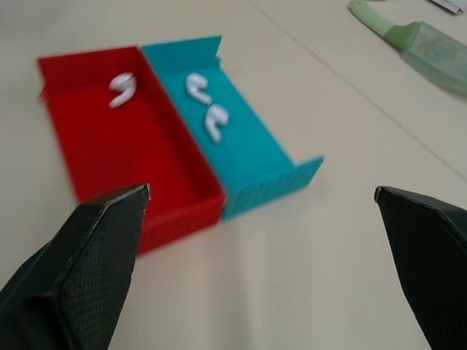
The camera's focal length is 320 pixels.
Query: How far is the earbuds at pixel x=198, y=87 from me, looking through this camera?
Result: approximately 30.8 cm
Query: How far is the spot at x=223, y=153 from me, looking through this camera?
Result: approximately 27.3 cm
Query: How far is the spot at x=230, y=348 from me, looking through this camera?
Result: approximately 18.8 cm
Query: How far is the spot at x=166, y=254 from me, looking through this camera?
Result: approximately 21.6 cm
